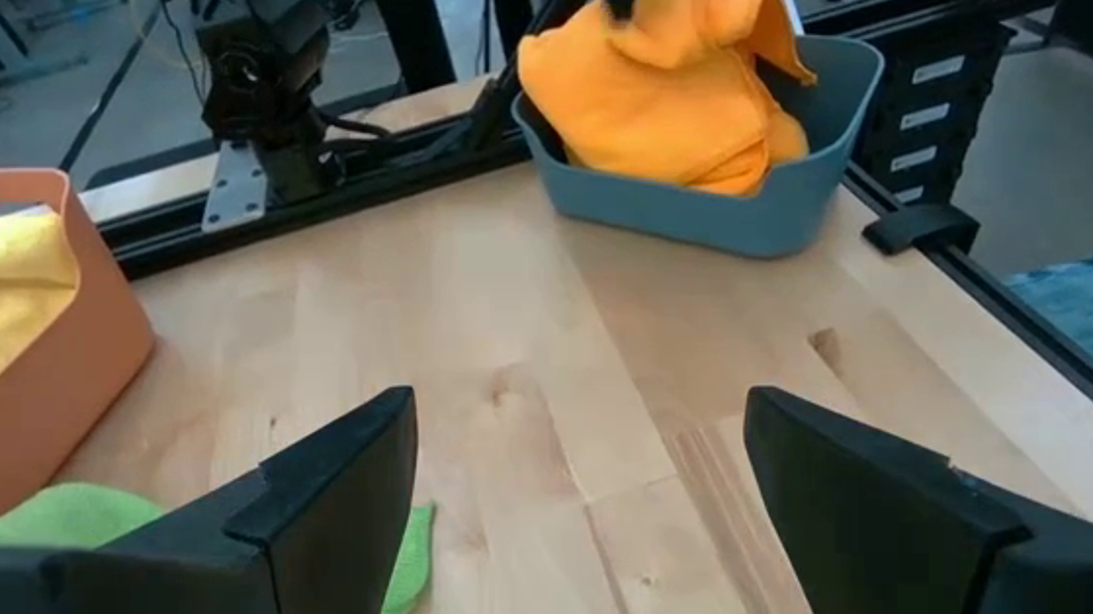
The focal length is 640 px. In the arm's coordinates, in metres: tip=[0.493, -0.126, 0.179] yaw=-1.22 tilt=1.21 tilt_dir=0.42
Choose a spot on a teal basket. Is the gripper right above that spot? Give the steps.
Teal basket: pixel (755, 206)
Spot straight below the gripper: below the image
Error right in the image ≈ 0.094 m
Error up in the image ≈ 0.232 m
Image right, in the arm's axes = (cos(yaw), sin(yaw)) = (cos(-1.22), sin(-1.22)) = (0.344, -0.939)
Image up, in the arm's axes = (-sin(yaw), cos(yaw)) = (0.939, 0.344)
Move = error right * image right + error up * image up = 0.094 * (0.344, -0.939) + 0.232 * (0.939, 0.344) = (0.250, -0.008) m
Target = tip + move = (0.493, -0.126) + (0.250, -0.008) = (0.743, -0.134) m
Length of the move = sqrt(0.250^2 + (-0.008)^2) = 0.250 m
Lined up (within 0.02 m)? 0.250 >= 0.02, so no
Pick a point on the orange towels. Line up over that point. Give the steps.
Orange towels: pixel (650, 77)
Spot straight below the gripper: below the image
Error right in the image ≈ 0.050 m
Error up in the image ≈ 0.306 m
Image right, in the arm's axes = (cos(yaw), sin(yaw)) = (cos(-1.22), sin(-1.22)) = (0.344, -0.939)
Image up, in the arm's axes = (-sin(yaw), cos(yaw)) = (0.939, 0.344)
Move = error right * image right + error up * image up = 0.050 * (0.344, -0.939) + 0.306 * (0.939, 0.344) = (0.305, 0.058) m
Target = tip + move = (0.493, -0.126) + (0.305, 0.058) = (0.798, -0.068) m
Length of the move = sqrt(0.305^2 + 0.058^2) = 0.310 m
Lined up already (within 0.02 m)? 0.310 >= 0.02, so no
